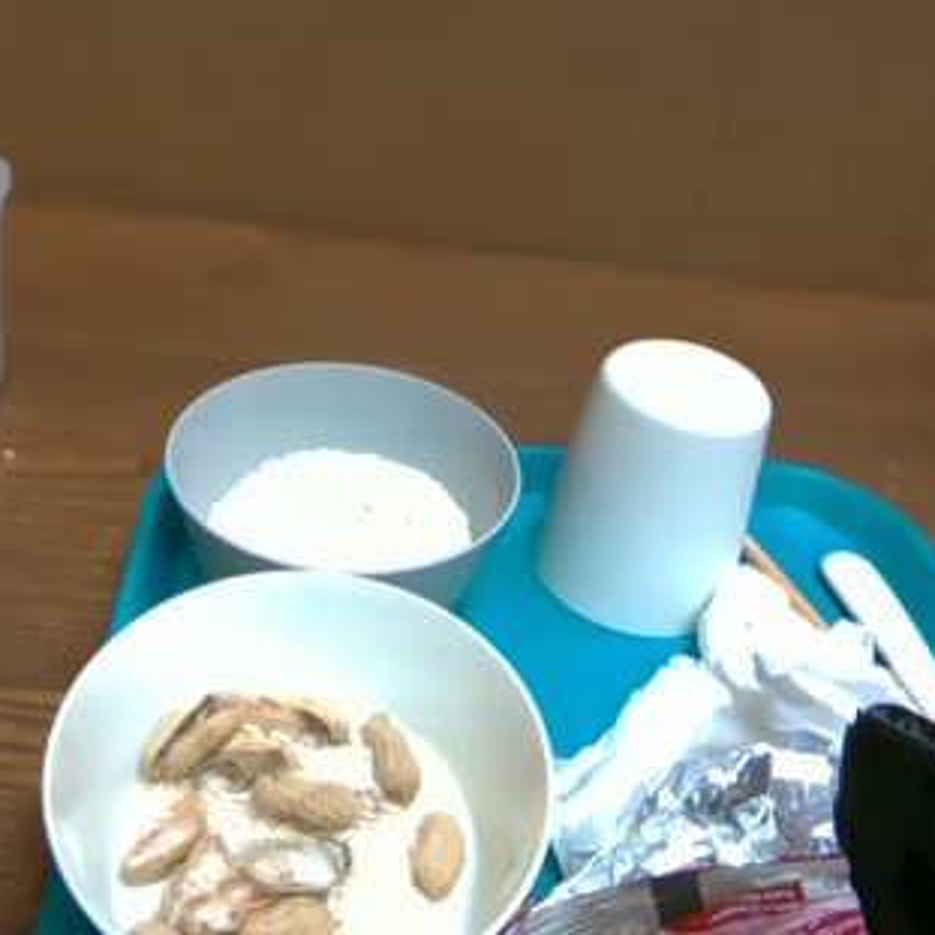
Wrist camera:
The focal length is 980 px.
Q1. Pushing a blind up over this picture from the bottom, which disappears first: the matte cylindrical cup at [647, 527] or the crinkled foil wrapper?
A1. the crinkled foil wrapper

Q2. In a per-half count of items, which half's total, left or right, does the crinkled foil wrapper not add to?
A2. left

